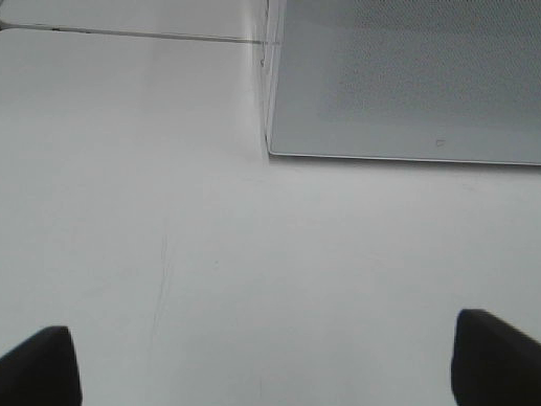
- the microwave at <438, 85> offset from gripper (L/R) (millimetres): right 158
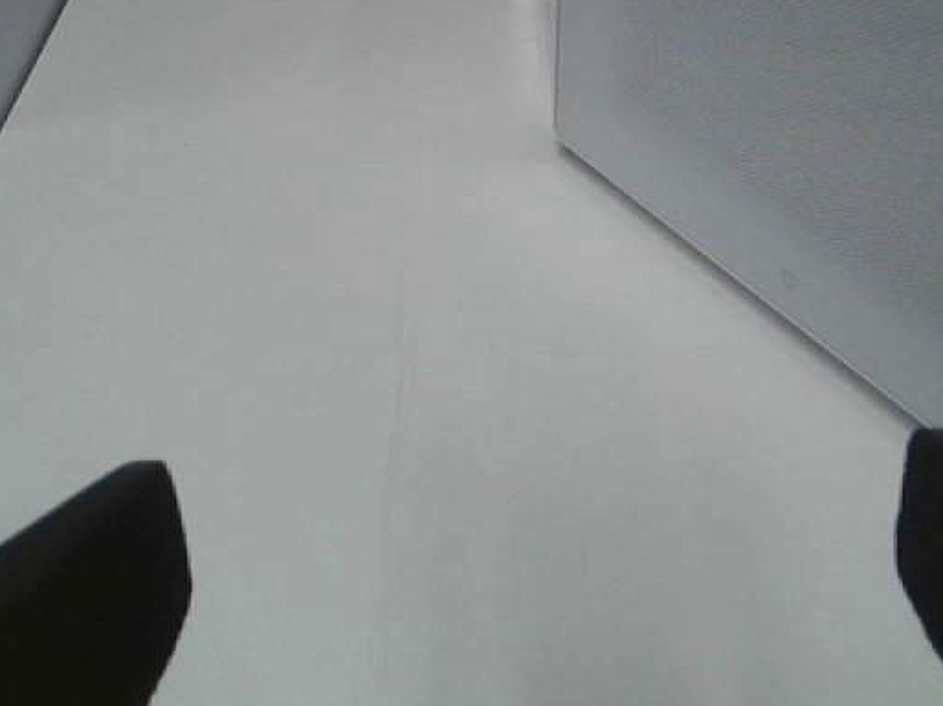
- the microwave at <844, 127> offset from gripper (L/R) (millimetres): right 123
